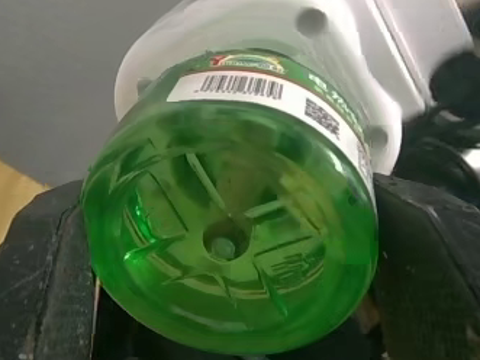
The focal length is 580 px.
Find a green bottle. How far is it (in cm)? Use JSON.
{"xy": [228, 199], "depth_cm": 8.7}
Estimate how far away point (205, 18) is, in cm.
11.9
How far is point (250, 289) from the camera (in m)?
0.093
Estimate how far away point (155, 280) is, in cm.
9.5
